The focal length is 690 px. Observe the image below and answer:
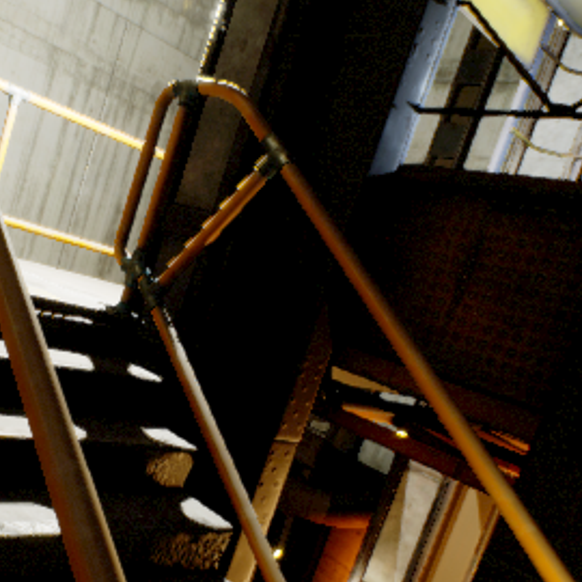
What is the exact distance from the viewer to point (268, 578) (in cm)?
285

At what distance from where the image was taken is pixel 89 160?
10.5 m

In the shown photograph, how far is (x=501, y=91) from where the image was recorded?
10.8 meters

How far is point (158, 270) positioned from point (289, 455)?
1.41 meters

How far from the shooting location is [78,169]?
10.4 meters

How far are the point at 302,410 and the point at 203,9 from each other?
30.3 ft

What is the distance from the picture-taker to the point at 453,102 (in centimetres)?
1106

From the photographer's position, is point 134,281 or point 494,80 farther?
point 494,80

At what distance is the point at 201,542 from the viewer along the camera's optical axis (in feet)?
10.1

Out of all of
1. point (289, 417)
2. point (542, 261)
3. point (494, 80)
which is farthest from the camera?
point (494, 80)

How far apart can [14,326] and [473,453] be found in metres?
1.72

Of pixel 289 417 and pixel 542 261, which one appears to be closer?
pixel 542 261

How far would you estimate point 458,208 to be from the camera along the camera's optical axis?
13.1ft

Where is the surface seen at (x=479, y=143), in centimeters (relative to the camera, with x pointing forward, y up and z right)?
(1081, 201, 250)

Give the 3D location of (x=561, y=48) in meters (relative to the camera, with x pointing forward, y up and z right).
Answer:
(7.52, 2.23, 2.43)

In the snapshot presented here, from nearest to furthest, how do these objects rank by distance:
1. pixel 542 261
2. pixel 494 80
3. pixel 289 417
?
1. pixel 542 261
2. pixel 289 417
3. pixel 494 80

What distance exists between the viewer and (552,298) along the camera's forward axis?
3.59m

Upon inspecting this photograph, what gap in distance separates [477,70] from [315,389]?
7.96m

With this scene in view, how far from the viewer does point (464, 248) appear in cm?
391

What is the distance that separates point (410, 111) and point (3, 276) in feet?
10.2

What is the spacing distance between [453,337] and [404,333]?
3.76ft

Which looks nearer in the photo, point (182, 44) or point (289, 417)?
point (289, 417)

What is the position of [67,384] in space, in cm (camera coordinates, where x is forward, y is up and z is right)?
(320, -46, -109)
